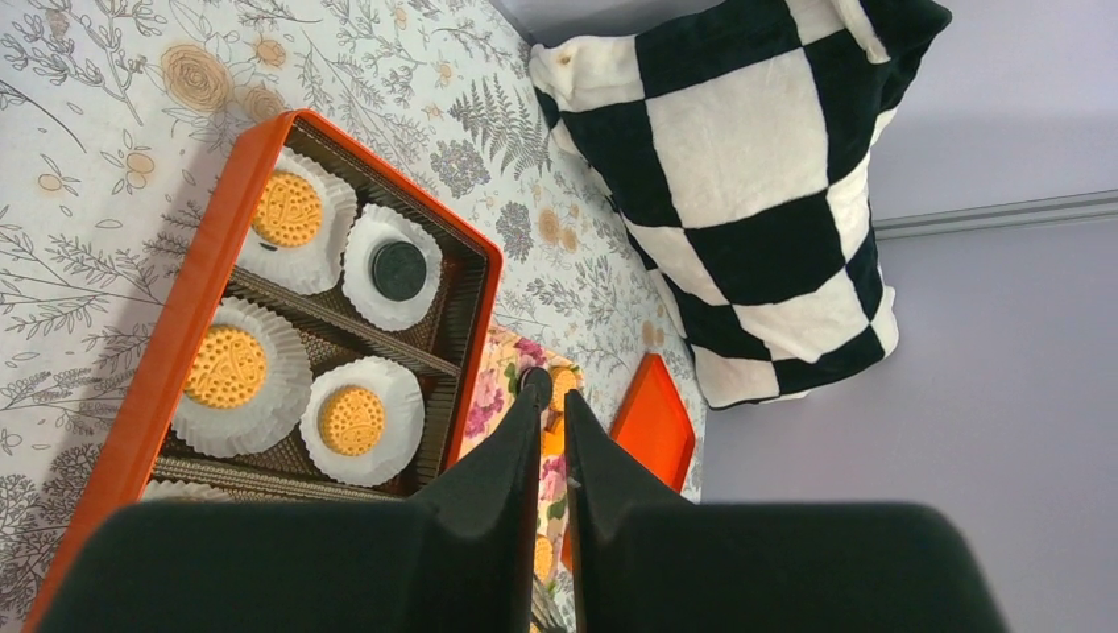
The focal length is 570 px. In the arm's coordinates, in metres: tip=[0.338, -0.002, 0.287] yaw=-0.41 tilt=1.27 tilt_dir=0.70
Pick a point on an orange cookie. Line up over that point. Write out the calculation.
Orange cookie: pixel (351, 421)
Where the gripper would land: (188, 399)
Offset right in the picture ≈ 0.122 m
Offset up in the picture ≈ -0.013 m
Picture right, in the arm's axes = (cos(yaw), sin(yaw)) = (cos(-0.41), sin(-0.41)) = (0.917, -0.399)
Picture up, in the arm's axes = (-sin(yaw), cos(yaw)) = (0.399, 0.917)
Move = offset right * picture right + offset up * picture up = 0.122 * (0.917, -0.399) + (-0.013) * (0.399, 0.917) = (0.107, -0.061) m
Goal = tip + move = (0.338, -0.002) + (0.107, -0.061) = (0.445, -0.063) m
Distance to move = sqrt(0.107^2 + (-0.061)^2) = 0.123 m
Lined up already (within 0.02 m)? 0.123 >= 0.02, so no
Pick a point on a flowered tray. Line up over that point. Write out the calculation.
Flowered tray: pixel (510, 355)
Where the gripper would land: (188, 399)
Offset right in the picture ≈ 0.303 m
Offset up in the picture ≈ 0.048 m
Picture right, in the arm's axes = (cos(yaw), sin(yaw)) = (cos(-0.41), sin(-0.41)) = (0.917, -0.399)
Picture up, in the arm's axes = (-sin(yaw), cos(yaw)) = (0.399, 0.917)
Move = offset right * picture right + offset up * picture up = 0.303 * (0.917, -0.399) + 0.048 * (0.399, 0.917) = (0.297, -0.077) m
Goal = tip + move = (0.338, -0.002) + (0.297, -0.077) = (0.635, -0.079) m
Distance to move = sqrt(0.297^2 + (-0.077)^2) = 0.307 m
Lined up already (within 0.02 m)? 0.307 >= 0.02, so no
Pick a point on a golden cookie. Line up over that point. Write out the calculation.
Golden cookie: pixel (227, 376)
Where the gripper would land: (188, 399)
Offset right in the picture ≈ 0.035 m
Offset up in the picture ≈ 0.014 m
Picture right, in the arm's axes = (cos(yaw), sin(yaw)) = (cos(-0.41), sin(-0.41)) = (0.917, -0.399)
Picture up, in the arm's axes = (-sin(yaw), cos(yaw)) = (0.399, 0.917)
Move = offset right * picture right + offset up * picture up = 0.035 * (0.917, -0.399) + 0.014 * (0.399, 0.917) = (0.038, -0.001) m
Goal = tip + move = (0.338, -0.002) + (0.038, -0.001) = (0.376, -0.003) m
Distance to move = sqrt(0.038^2 + (-0.001)^2) = 0.038 m
Lined up already (within 0.02 m)? 0.038 >= 0.02, so no
